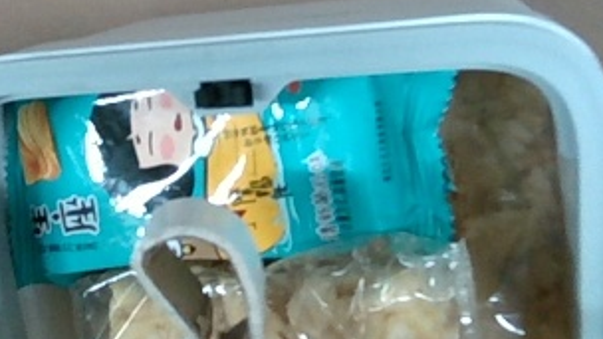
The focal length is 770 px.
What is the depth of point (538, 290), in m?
0.181
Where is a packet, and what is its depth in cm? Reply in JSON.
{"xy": [340, 159], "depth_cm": 16.9}
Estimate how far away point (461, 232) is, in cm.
17.3
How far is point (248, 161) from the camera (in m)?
0.176
